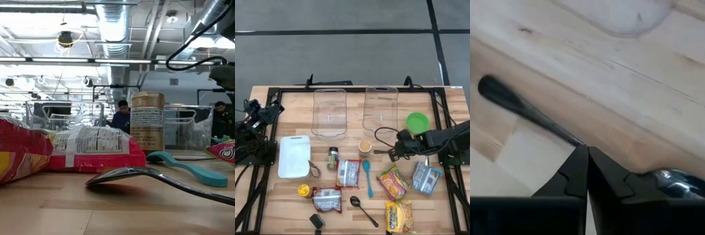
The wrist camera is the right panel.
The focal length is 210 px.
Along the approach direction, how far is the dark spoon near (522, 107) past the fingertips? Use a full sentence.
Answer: The remaining forward travel before the fingers are even with the dark spoon near (522, 107) is 5.8 cm.
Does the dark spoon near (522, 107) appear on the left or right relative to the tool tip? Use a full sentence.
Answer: Relative to the end effector, the dark spoon near (522, 107) falls on the left.
